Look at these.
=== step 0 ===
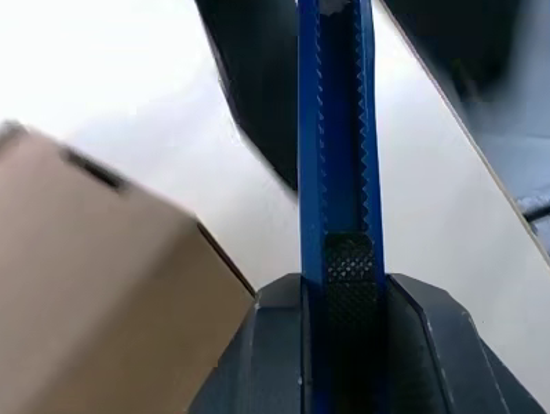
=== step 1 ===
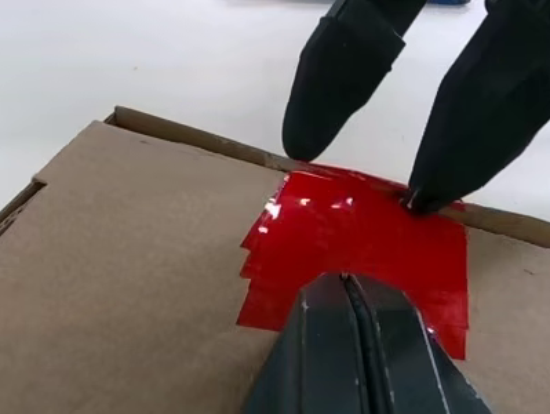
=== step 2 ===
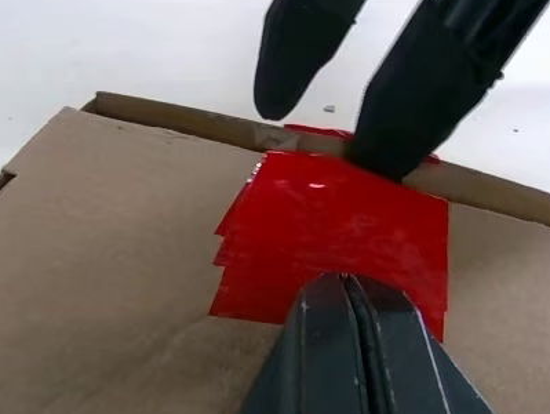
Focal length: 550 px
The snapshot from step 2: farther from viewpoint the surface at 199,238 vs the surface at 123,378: the surface at 199,238
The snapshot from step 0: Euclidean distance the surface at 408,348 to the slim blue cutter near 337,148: 1.7 in
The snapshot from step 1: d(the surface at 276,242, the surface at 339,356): 2.3 in
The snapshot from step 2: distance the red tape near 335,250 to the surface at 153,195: 1.7 in
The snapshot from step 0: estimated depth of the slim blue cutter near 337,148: 4.0 in
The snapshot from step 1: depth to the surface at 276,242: 4.7 in
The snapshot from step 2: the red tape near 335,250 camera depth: 4.4 in
